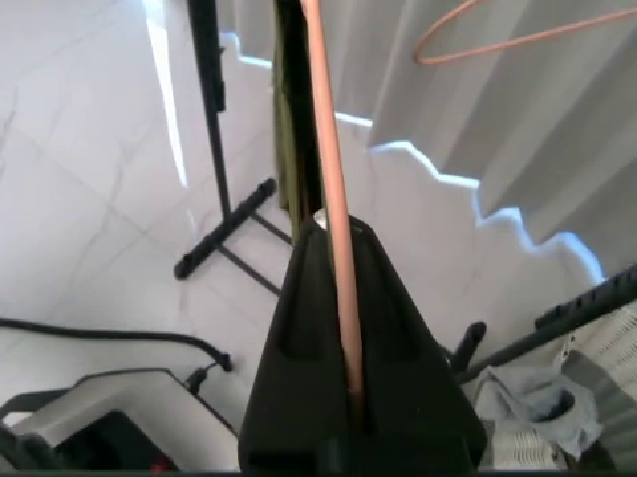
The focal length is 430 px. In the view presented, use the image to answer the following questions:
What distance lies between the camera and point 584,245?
1.271 metres

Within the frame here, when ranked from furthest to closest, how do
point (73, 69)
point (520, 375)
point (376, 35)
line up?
point (73, 69) > point (376, 35) > point (520, 375)

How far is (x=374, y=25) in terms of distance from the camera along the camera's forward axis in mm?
1179

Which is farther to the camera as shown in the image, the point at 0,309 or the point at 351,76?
the point at 351,76

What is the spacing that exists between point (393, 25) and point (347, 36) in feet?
0.492

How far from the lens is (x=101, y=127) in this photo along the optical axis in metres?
1.344

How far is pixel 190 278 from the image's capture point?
113.9 centimetres

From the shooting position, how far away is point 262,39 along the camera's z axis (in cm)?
146.8

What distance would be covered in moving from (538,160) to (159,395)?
1039 millimetres

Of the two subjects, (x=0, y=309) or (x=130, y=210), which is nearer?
(x=0, y=309)

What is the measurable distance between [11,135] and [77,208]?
36.5cm

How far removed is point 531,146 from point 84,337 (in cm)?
121.6

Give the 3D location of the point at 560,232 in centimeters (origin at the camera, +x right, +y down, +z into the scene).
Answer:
(67.9, -1.7, 123.3)

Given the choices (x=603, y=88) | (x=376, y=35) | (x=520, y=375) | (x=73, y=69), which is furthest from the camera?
(x=73, y=69)

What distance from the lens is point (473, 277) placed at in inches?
48.69

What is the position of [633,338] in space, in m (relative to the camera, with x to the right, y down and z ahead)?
(0.541, 0.173, 0.757)

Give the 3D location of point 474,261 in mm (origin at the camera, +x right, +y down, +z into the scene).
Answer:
(449, 67, 1261)

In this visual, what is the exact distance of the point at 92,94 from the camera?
1.403m

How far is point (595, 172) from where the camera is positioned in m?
1.056

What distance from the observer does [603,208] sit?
1.134 m

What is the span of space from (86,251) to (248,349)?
52.4 cm

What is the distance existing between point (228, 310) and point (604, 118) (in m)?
0.989

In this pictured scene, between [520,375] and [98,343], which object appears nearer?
[520,375]
